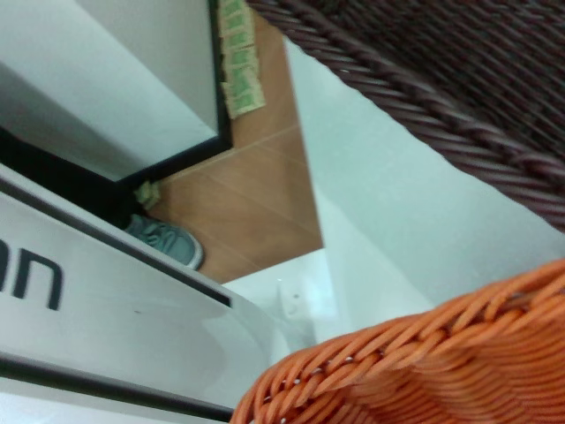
please estimate depth for the spot at pixel (407, 200)
I need it in cm.
Answer: 52.7
please estimate depth for the grey shoe seen at (168, 241)
I need it in cm.
Answer: 153.2
please estimate depth for the spot at pixel (158, 200)
I need it in cm.
Answer: 173.3
please estimate depth for the spot at pixel (402, 179)
I need it in cm.
Answer: 53.9
please estimate depth for the spot at pixel (414, 260)
I need it in cm.
Answer: 49.9
please estimate depth for the spot at pixel (425, 223)
I need it in cm.
Answer: 50.8
Straight-line distance, the grey shoe seen at (168, 241) to the spot at pixel (357, 164)? I need it in cm.
Answer: 105.5
Compute the depth of the spot at pixel (357, 164) in camera coordinates. I need it in cm.
Answer: 57.2
